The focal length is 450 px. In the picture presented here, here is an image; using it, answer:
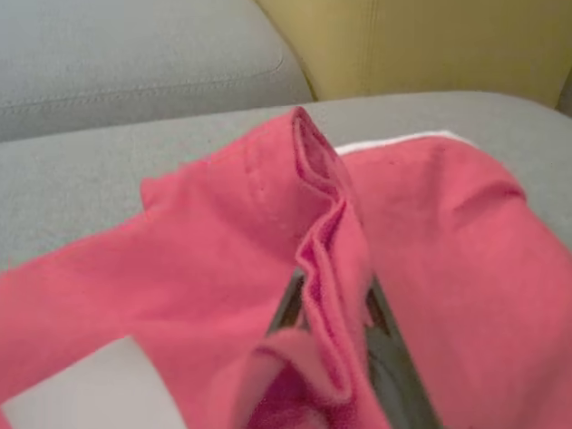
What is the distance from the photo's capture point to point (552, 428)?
0.398 feet

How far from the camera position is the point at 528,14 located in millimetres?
443

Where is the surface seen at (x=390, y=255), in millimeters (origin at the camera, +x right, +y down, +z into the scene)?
(39, 15, 165)

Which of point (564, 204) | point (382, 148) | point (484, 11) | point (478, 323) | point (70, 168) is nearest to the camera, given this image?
point (478, 323)

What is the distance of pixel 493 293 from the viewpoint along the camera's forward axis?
0.510ft

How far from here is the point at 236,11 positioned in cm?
58.2

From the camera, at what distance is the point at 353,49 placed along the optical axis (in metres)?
0.47

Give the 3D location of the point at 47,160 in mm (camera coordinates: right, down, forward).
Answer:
(-143, -32, 284)

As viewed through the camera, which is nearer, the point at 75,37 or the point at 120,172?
the point at 120,172

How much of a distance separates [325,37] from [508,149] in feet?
0.87

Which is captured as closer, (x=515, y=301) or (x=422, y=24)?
(x=515, y=301)

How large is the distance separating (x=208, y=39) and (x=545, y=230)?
16.75 inches

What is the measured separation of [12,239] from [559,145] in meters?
0.34

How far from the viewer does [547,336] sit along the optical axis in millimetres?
139

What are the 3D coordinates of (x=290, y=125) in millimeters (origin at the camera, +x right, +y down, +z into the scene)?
(2, -27, 141)

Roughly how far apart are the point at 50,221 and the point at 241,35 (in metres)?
0.37

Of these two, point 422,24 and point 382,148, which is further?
point 422,24

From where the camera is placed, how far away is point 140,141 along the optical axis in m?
0.30

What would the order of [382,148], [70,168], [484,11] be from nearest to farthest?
1. [382,148]
2. [70,168]
3. [484,11]

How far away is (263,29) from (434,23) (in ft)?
0.71

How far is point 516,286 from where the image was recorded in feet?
0.52

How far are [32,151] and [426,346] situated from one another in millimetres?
274

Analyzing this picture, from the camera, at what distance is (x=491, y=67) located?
47.1 cm
